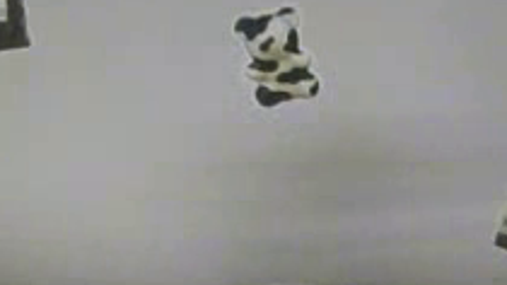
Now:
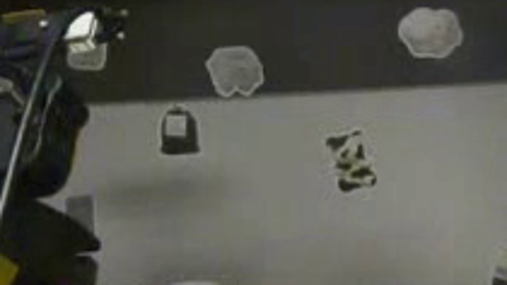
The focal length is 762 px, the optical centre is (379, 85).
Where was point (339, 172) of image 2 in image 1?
[257, 75]
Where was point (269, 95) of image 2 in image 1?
out of view
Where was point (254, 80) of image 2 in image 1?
out of view
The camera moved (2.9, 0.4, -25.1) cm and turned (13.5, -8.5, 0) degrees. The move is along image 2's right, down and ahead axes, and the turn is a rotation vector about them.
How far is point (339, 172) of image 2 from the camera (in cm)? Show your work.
In image 1: (257, 75)
Lens distortion: too large to triangulate
Depth: about 63.2 cm
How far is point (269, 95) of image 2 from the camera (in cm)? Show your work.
In image 1: out of view, so can't triangulate
Depth: about 63.7 cm
